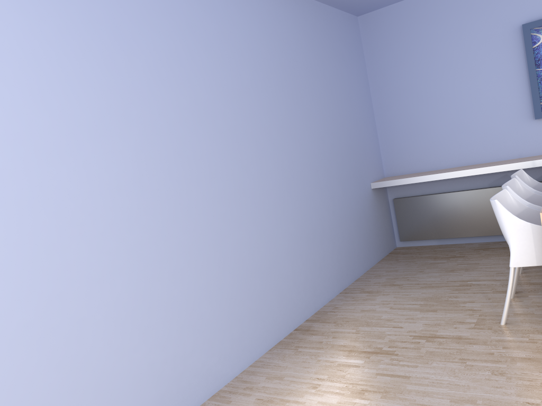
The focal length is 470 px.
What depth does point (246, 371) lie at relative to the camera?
118 inches

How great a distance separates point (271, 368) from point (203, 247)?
0.89 m

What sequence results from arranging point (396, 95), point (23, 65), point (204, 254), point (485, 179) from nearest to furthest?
1. point (23, 65)
2. point (204, 254)
3. point (485, 179)
4. point (396, 95)

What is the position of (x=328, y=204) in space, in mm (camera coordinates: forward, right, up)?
(4238, 523, -17)

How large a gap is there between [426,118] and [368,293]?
2177 millimetres

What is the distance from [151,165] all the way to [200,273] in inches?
27.6

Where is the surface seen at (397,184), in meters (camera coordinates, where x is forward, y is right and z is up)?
(4.95, 1.33, 0.19)

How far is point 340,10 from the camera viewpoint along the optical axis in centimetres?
492

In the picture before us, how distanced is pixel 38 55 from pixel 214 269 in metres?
1.50

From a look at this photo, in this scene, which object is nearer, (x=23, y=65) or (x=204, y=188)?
(x=23, y=65)

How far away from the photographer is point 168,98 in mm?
2716

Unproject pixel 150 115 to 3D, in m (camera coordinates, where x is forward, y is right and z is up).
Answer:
(2.59, -0.67, 0.48)

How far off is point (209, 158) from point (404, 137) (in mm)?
3024

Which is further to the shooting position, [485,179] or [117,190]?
[485,179]

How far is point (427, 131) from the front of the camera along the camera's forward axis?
202 inches

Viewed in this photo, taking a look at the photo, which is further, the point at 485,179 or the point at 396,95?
the point at 396,95

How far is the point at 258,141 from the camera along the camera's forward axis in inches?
135

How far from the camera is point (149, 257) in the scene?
2476 mm

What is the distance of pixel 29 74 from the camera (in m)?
2.04

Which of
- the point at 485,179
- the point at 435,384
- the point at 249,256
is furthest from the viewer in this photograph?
the point at 485,179

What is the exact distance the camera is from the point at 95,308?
2182mm

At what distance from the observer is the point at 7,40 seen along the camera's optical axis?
1.98 m

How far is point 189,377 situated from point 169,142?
52.3 inches
